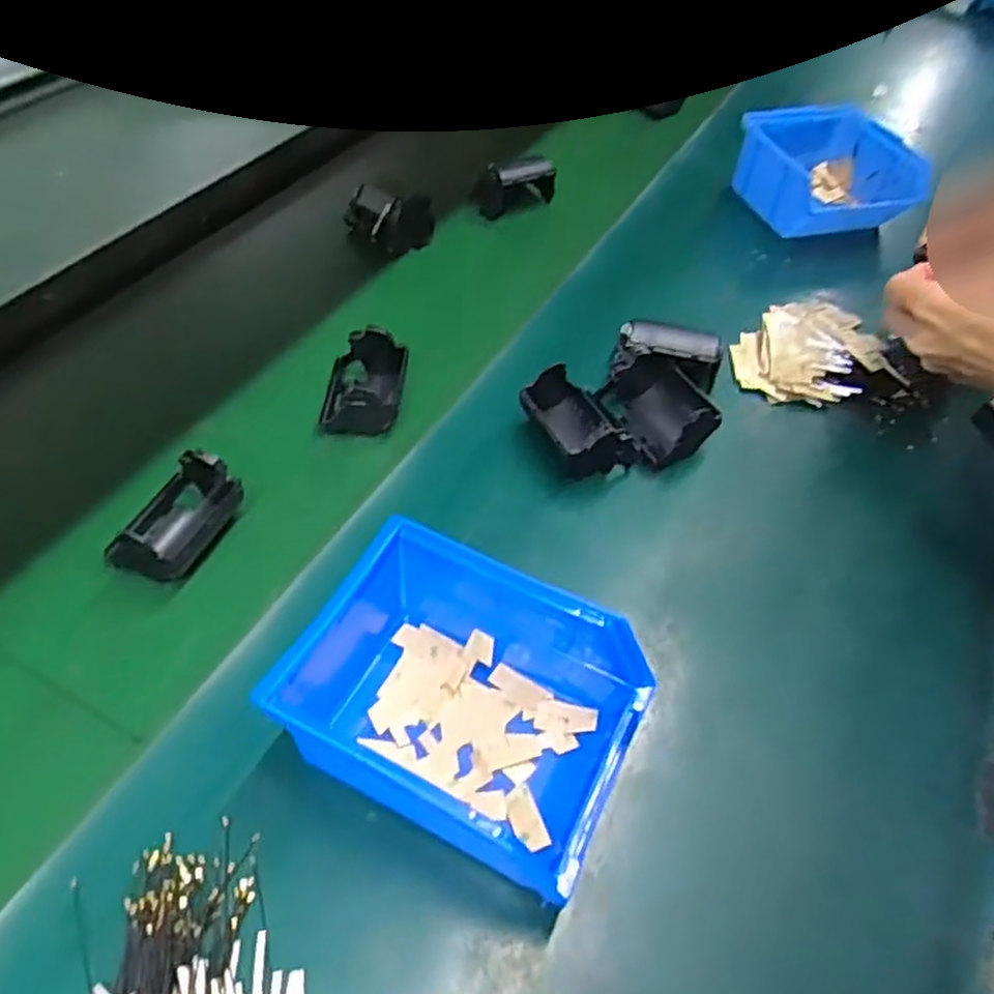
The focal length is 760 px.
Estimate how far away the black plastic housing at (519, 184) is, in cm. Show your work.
Edge pixels: (471, 197), (556, 171)
Real size ≈ 8.1 cm
Size in pixels = sqrt((556 - 471)^2 + (197 - 171)^2) = 89 px
Distance = focal length * real size / size in pixels = 760 * 8.1 / 89 = 69.2 cm
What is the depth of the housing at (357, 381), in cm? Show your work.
Edge pixels: (378, 327), (349, 436)
Real size ≈ 7.6 cm
Size in pixels = sqrt((378 - 349)^2 + (436 - 327)^2) = 113 px
Distance = focal length * real size / size in pixels = 760 * 7.6 / 113 = 51.1 cm
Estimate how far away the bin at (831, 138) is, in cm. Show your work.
Edge pixels: (731, 186), (931, 164)
Real size ≈ 17.7 cm
Size in pixels = sqrt((931 - 731)^2 + (186 - 164)^2) = 201 px
Distance = focal length * real size / size in pixels = 760 * 17.7 / 201 = 66.9 cm
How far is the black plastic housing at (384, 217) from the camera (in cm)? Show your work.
Edge pixels: (344, 221), (435, 221)
Real size ≈ 7.9 cm
Size in pixels = 435 - 344 = 91 px
Distance = focal length * real size / size in pixels = 760 * 7.9 / 91 = 66.0 cm
